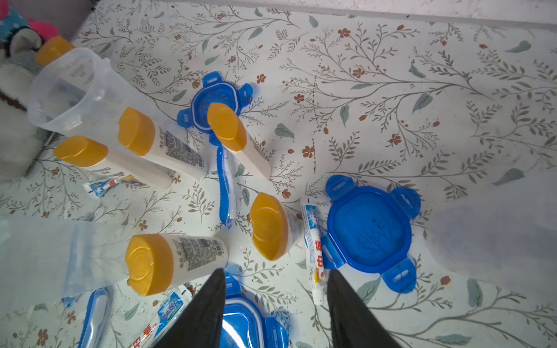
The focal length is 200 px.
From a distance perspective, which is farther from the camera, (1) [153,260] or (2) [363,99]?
(2) [363,99]

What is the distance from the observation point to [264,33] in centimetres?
34.2

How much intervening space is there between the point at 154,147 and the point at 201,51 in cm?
25.3

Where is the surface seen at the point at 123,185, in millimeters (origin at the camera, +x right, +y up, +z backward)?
(-244, -22, -311)

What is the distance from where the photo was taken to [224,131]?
0.511 feet

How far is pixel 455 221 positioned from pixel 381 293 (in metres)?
0.106

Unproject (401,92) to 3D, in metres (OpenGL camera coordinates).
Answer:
(0.169, 0.097, -0.261)

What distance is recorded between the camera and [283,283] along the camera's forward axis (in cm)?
22.4

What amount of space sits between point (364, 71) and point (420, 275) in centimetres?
24.9

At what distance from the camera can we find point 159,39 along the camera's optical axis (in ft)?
1.302

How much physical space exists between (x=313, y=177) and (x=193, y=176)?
0.525 ft

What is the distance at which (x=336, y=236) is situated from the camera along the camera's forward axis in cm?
21.8

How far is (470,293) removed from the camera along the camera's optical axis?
189 millimetres

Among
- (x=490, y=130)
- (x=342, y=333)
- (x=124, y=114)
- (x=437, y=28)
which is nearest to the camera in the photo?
(x=342, y=333)

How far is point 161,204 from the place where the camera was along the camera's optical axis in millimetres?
286

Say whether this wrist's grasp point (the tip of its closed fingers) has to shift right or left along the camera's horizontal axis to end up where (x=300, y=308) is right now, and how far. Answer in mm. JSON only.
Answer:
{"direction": "right", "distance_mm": 26}

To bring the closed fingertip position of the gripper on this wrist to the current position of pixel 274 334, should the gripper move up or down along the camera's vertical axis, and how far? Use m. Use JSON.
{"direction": "down", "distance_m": 0.113}

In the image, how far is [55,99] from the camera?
193 millimetres

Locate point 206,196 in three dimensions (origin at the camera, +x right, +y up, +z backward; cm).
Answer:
(-9.8, -3.4, -27.5)

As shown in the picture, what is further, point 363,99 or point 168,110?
point 168,110

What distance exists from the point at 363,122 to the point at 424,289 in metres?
0.187

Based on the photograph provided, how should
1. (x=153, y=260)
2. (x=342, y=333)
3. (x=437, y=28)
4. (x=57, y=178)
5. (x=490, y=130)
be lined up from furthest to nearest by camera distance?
(x=57, y=178), (x=437, y=28), (x=490, y=130), (x=153, y=260), (x=342, y=333)

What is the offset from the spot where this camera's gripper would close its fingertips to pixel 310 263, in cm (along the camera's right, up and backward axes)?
(3.6, -4.4, -11.7)

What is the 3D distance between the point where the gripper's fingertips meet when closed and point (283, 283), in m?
0.148

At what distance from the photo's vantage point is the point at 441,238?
20.6 centimetres

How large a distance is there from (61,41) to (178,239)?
29.6cm
